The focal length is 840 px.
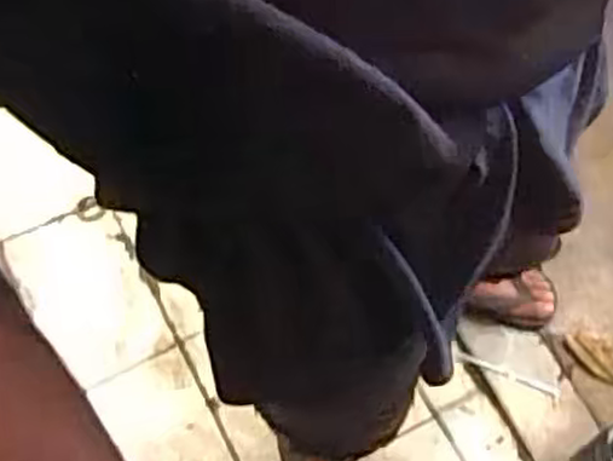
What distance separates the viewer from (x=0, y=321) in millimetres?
341

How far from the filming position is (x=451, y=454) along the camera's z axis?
1240 mm

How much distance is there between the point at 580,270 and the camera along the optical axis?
130.1 centimetres

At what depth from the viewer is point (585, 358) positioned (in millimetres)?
1248

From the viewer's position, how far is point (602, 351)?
124.4 cm
